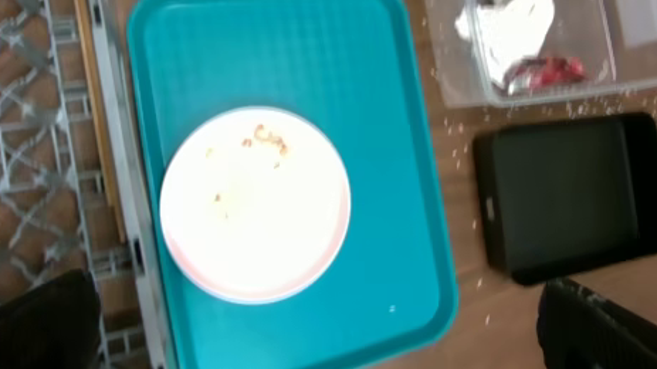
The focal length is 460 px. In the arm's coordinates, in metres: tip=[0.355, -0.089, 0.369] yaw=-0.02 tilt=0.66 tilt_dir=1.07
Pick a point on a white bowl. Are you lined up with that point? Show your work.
White bowl: pixel (254, 203)
Spot straight below the gripper: (186, 209)
Offset right in the picture ≈ 0.065 m
Offset up in the picture ≈ 0.006 m
Picture right, in the arm's axes = (cos(yaw), sin(yaw)) = (cos(-0.02), sin(-0.02)) = (1.000, -0.020)
Picture up, in the arm's axes = (-sin(yaw), cos(yaw)) = (0.020, 1.000)
Move = offset right · picture right + offset up · picture up = 0.065 · (1.000, -0.020) + 0.006 · (0.020, 1.000) = (0.065, 0.005) m
New position = tip + move = (0.355, -0.089) + (0.065, 0.005) = (0.420, -0.084) m
Distance to move = √(0.065² + 0.005²) = 0.065 m
Lined up (within 0.02 m)? 0.065 ≥ 0.02, so no
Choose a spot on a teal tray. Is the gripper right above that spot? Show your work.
Teal tray: pixel (295, 46)
Spot straight below the gripper: (186, 209)
Offset right in the picture ≈ 0.108 m
Offset up in the picture ≈ 0.174 m
Picture right, in the arm's axes = (cos(yaw), sin(yaw)) = (cos(-0.02), sin(-0.02)) = (1.000, -0.020)
Picture up, in the arm's axes = (-sin(yaw), cos(yaw)) = (0.020, 1.000)
Move = offset right · picture right + offset up · picture up = 0.108 · (1.000, -0.020) + 0.174 · (0.020, 1.000) = (0.111, 0.172) m
New position = tip + move = (0.355, -0.089) + (0.111, 0.172) = (0.466, 0.083) m
Distance to move = √(0.111² + 0.172²) = 0.205 m
Lined up (within 0.02 m)? 0.205 ≥ 0.02, so no
